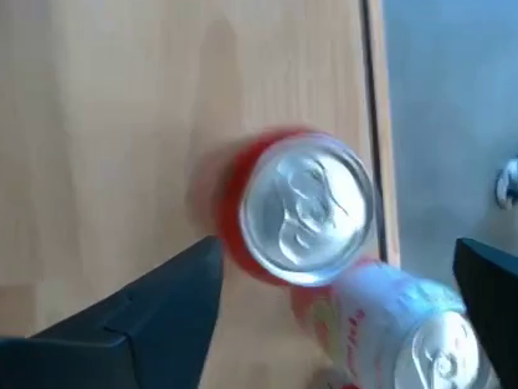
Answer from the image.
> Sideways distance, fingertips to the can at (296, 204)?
2 centimetres to the left
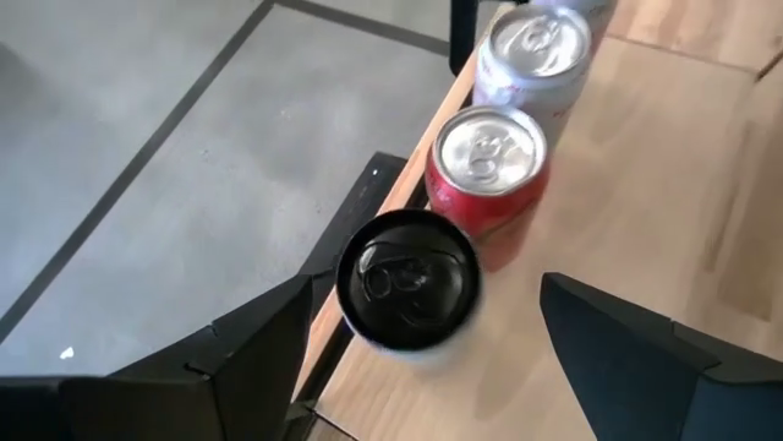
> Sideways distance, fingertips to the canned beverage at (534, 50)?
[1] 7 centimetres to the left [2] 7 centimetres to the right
2
